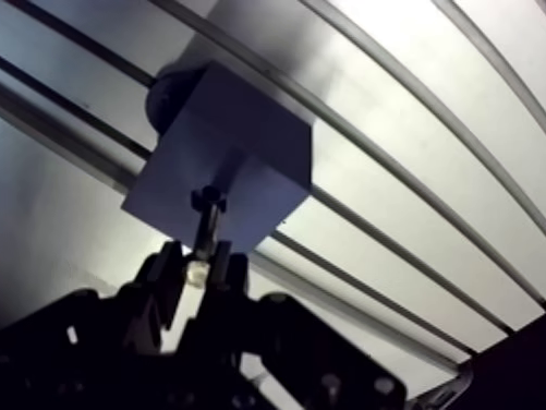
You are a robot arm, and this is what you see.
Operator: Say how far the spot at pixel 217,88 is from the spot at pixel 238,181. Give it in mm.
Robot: 52
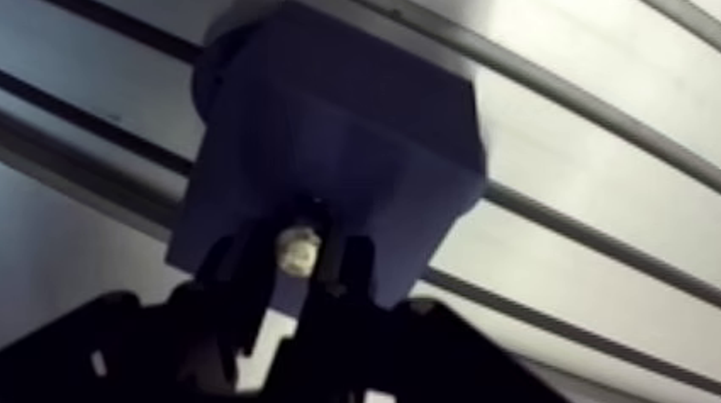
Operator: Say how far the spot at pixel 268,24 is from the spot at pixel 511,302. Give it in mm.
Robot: 174
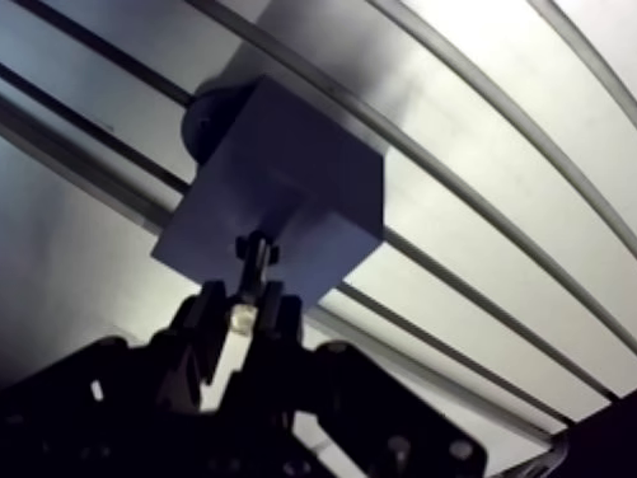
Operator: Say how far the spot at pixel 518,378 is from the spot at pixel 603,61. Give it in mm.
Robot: 247
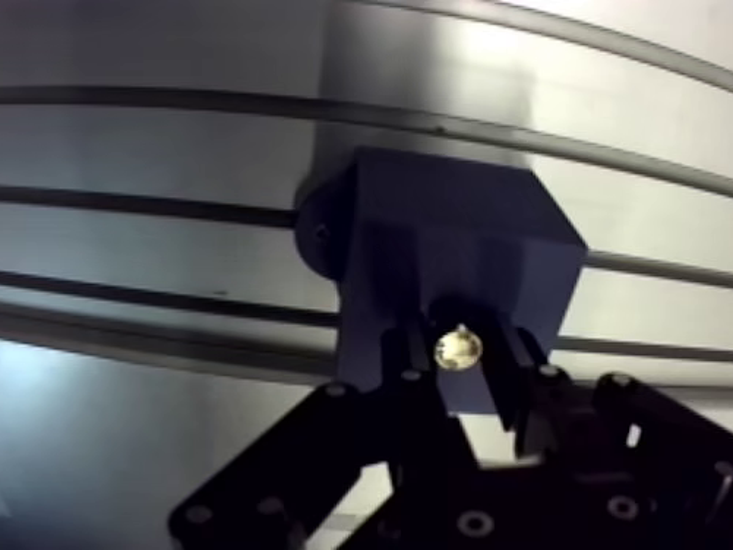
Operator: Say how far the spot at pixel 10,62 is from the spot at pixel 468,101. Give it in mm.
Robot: 198
